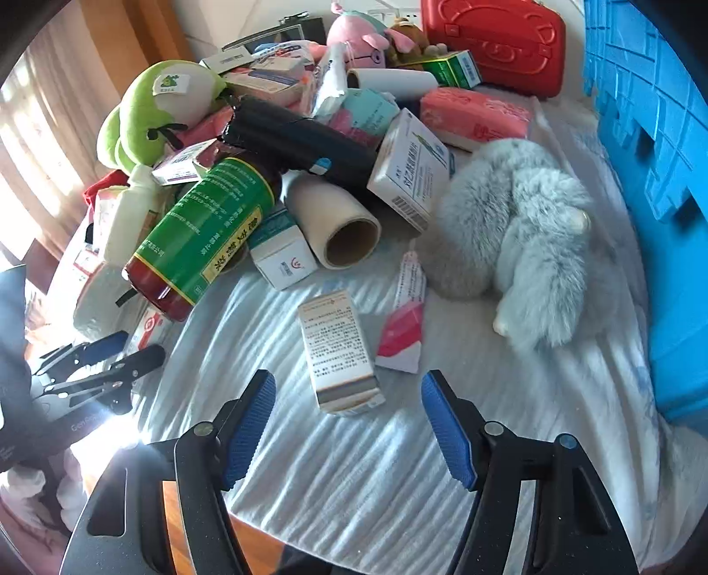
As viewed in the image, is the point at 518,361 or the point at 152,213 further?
the point at 152,213

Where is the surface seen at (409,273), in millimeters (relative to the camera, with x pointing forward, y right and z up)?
(170, 38, 18)

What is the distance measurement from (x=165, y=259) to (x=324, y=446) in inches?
5.12

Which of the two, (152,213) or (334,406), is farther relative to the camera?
(152,213)

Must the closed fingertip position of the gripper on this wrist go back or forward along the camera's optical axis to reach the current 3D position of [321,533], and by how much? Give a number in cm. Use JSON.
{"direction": "back", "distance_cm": 2.0}

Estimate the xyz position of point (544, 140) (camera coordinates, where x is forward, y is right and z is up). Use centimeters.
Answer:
(22.5, 24.1, 19.9)

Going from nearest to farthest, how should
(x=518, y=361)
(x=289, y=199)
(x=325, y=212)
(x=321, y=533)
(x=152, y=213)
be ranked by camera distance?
(x=321, y=533), (x=518, y=361), (x=325, y=212), (x=289, y=199), (x=152, y=213)

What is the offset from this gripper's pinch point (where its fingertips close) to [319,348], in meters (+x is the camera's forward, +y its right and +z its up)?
(0.004, -0.015, 0.014)

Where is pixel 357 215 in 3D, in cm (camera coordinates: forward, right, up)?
(15.8, 0.5, 5.2)

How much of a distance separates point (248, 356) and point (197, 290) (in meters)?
0.059

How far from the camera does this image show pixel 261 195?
0.150 meters

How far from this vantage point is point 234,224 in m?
0.141

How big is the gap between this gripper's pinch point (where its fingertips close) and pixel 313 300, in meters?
0.046

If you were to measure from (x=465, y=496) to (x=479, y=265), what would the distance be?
0.130 metres

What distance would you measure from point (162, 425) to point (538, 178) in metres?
0.294

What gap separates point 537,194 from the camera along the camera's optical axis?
11.5cm

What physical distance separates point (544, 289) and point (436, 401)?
7.6 centimetres

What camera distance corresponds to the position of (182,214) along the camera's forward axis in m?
0.123

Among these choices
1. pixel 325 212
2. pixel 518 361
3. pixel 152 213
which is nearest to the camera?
pixel 518 361

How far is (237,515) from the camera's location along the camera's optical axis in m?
0.119

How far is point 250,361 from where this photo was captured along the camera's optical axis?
6.59 inches

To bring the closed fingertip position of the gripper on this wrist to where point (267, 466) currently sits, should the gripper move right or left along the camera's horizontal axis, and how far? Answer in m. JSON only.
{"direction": "left", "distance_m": 0.048}

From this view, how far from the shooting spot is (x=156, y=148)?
18.4 centimetres

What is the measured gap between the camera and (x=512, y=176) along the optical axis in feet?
0.440

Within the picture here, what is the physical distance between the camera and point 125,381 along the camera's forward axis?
0.135m

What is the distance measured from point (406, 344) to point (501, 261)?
0.073 meters

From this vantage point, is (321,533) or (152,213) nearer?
(321,533)
